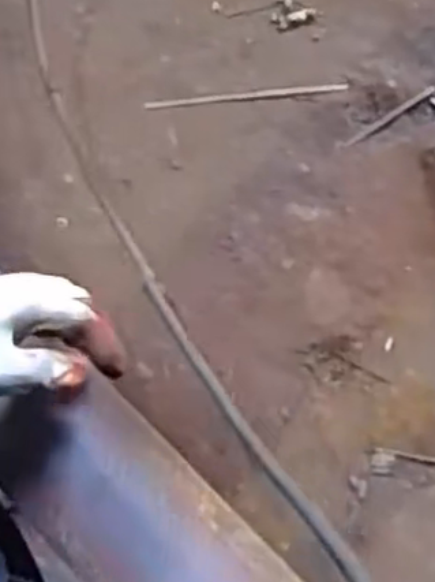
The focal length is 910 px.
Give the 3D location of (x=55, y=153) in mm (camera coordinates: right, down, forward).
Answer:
(-271, -229, 1501)

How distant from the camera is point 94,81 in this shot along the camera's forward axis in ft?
5.17

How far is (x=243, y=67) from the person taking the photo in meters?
1.62

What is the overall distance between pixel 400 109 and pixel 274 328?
0.46m

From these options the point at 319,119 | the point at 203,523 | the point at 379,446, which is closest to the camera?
the point at 203,523

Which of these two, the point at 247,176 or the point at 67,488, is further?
the point at 247,176

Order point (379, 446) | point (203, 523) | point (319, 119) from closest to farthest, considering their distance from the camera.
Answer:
1. point (203, 523)
2. point (379, 446)
3. point (319, 119)

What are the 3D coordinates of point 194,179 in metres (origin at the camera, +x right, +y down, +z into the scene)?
(-0.040, -0.191, 1.555)

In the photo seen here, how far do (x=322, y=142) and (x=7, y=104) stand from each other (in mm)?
549

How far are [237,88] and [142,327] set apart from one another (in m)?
0.47

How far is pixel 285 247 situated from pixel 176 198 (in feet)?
0.66

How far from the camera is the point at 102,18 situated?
1624 mm

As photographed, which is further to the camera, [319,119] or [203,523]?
[319,119]

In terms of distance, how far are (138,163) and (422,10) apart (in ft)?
2.05

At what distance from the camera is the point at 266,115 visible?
5.249 feet

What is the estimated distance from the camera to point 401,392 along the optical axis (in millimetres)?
1477

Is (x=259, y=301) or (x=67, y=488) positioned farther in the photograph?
(x=259, y=301)

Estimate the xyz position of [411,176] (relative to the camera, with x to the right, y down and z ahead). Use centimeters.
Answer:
(33.5, -19.8, 157.8)

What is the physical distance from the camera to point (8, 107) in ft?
4.94

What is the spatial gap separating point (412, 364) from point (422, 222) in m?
0.24

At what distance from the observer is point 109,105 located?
5.152ft

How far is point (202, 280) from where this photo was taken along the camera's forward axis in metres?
1.51

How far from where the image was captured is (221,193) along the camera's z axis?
5.084 feet
